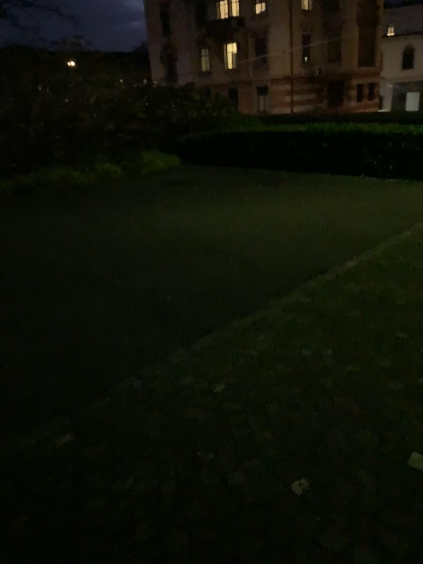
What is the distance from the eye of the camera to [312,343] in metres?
2.81

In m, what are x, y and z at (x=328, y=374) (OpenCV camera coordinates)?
(0.62, 0.52, 2.49)

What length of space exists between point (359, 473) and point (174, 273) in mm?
2560

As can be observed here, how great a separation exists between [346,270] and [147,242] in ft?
6.89

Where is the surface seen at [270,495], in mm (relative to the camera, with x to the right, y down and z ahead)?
(226, 821, 1764)

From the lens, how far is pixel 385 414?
2.17m

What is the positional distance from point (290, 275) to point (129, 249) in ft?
5.78

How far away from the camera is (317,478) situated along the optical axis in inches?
71.9

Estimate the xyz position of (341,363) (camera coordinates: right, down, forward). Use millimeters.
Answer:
(716, 479, 2584)

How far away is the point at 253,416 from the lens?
221cm

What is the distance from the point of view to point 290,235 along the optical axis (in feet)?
16.2

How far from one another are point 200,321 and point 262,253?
148 centimetres

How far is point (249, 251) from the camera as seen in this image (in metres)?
4.54

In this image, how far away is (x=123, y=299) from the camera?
363 centimetres

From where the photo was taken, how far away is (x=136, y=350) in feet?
9.46

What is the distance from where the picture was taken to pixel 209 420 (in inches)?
86.6

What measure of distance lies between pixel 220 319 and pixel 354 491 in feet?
5.26
